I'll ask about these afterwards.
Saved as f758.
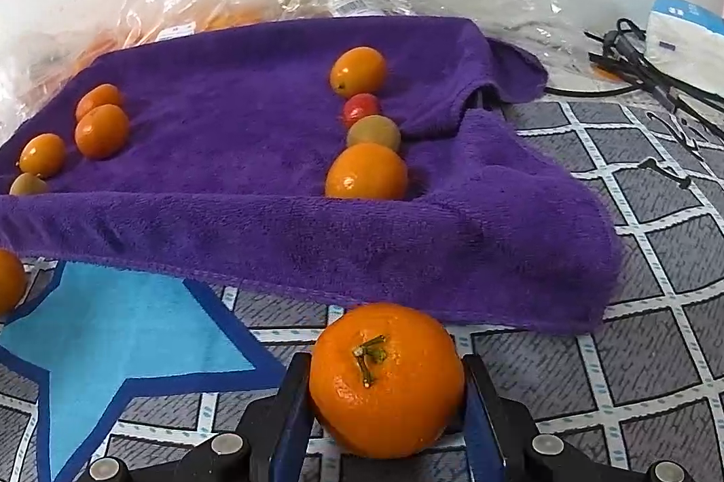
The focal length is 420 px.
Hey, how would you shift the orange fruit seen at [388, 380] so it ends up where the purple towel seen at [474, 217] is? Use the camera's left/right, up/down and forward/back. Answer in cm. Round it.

3 cm to the right / 4 cm up / 3 cm forward

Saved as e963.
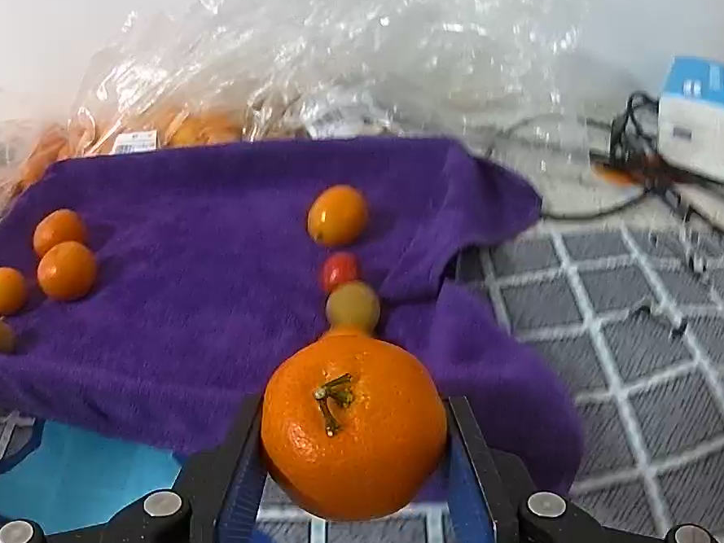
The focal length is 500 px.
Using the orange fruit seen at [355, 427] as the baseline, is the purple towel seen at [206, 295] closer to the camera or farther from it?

Farther

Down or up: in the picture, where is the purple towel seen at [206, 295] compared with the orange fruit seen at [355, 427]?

Up

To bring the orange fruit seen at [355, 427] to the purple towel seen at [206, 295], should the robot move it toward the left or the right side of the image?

Left

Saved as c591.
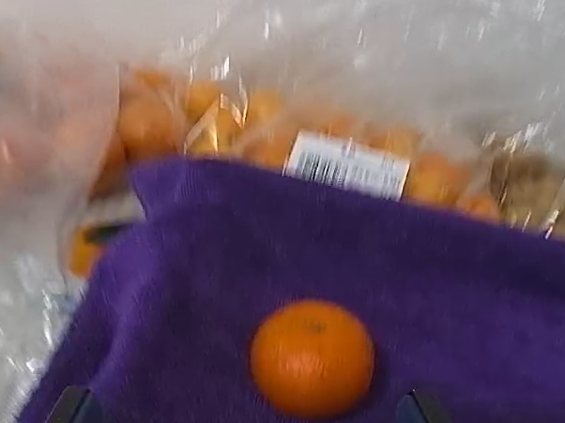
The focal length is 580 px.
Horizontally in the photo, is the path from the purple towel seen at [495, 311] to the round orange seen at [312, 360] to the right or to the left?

Left

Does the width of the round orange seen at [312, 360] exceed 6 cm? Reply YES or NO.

NO

